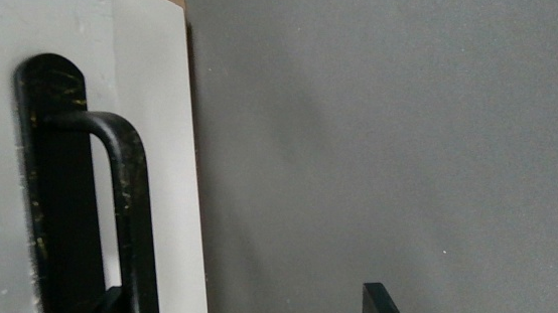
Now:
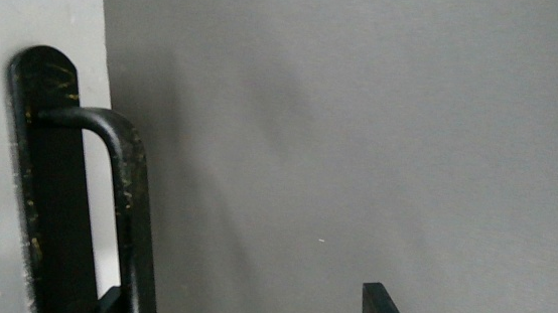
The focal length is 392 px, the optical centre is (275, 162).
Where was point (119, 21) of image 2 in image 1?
[222, 25]
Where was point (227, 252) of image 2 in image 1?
[335, 264]
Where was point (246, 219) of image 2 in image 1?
[357, 230]
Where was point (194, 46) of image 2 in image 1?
[303, 47]
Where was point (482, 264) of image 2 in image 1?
out of view
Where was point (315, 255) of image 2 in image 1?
[436, 268]
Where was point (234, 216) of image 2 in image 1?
[344, 227]
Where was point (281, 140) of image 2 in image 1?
[398, 144]
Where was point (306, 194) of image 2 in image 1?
[426, 203]
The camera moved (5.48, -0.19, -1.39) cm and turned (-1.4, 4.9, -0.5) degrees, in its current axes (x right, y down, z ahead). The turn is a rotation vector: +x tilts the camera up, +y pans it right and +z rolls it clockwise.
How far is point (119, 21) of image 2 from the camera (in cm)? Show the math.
In image 1: (222, 25)
Lens distortion: small
Without the rotation = (222, 25) rotated by (1.4, -4.9, 0.5) degrees = (188, 11)
Shift in x = 188 - 119 = 69 px
Pixels from centre = 188 - 275 = -87 px
Depth = (focal length * move right - pixels from centre * move ahead) / shift = (392 * 5.48 - (-87) * (-1.39)) / 69 = (2148.16 - 120.93) / 69 = 2027.23 / 69 = 29.4 cm
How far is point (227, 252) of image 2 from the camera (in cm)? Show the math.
In image 1: (335, 264)
Lens distortion: small
Without the rotation = (335, 264) rotated by (1.4, -4.9, 0.5) degrees = (300, 253)
Shift in x = 300 - 227 = 73 px
Pixels from centre = 300 - 275 = 25 px
Depth = (focal length * move right - pixels from centre * move ahead) / shift = (392 * 5.48 - 25 * (-1.39)) / 73 = (2148.16 - (-34.75)) / 73 = 2182.91 / 73 = 29.9 cm
